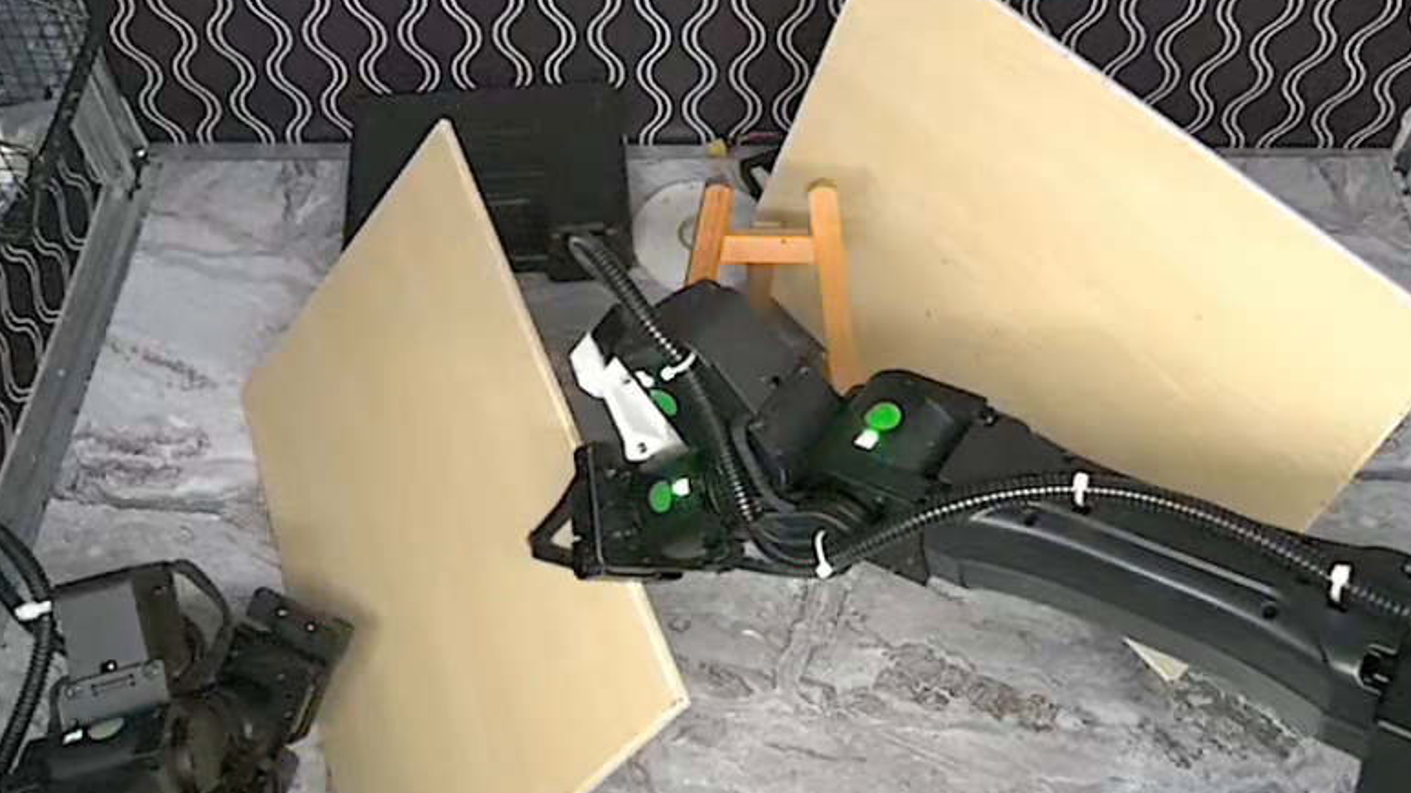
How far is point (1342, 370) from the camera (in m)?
0.729
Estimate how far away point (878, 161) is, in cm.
96.2
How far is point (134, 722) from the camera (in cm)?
63.9
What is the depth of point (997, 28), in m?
0.866
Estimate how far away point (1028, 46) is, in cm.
85.5
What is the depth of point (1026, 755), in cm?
89.5
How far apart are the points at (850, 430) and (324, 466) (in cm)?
52.9
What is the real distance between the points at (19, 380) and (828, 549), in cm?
81.2
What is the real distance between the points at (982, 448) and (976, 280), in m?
0.358
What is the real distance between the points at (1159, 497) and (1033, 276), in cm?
38.0
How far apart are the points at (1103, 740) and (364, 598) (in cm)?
49.5
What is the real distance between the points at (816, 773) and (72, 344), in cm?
71.6
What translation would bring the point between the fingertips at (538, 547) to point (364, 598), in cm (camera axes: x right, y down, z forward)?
-12.8, 5.6, 12.1
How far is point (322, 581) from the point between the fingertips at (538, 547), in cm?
24.8
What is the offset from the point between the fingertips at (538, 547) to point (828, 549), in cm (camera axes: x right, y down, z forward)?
14.6, -3.5, -19.8
